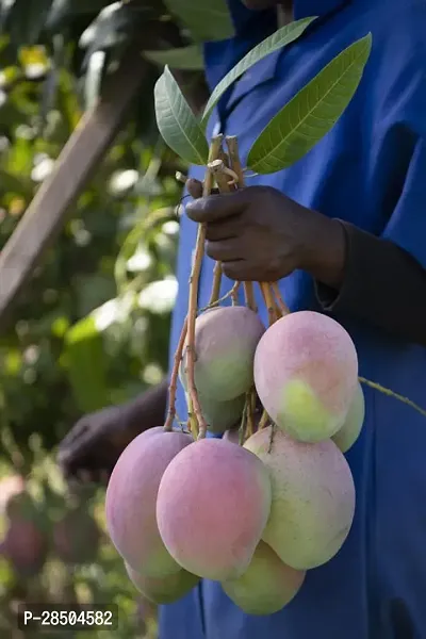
Prompt: What does the fruit stalk at (194, 295) measure lengthwise? [millimetres] No need to be exact. Format: JSON
Response: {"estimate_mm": 249}

Prompt: What does the green and pink mango at (142, 501) measure lengthwise? [millimetres] No need to be exact. Format: JSON
Response: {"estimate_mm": 117}

Prompt: What does the green leaf at (310, 112) measure lengthwise? [millimetres] No need to be exact. Format: JSON
Response: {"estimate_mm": 149}

Prompt: Give the 3D distance separating the fruit stalk at (194, 295) and the green leaf at (310, 112). [millimetres] No need to be exact. Format: JSON
Response: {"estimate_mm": 185}

Prompt: What's the grasp width for the green leaf at (310, 112)? [millimetres] No need to be exact. Format: JSON
Response: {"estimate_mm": 40}

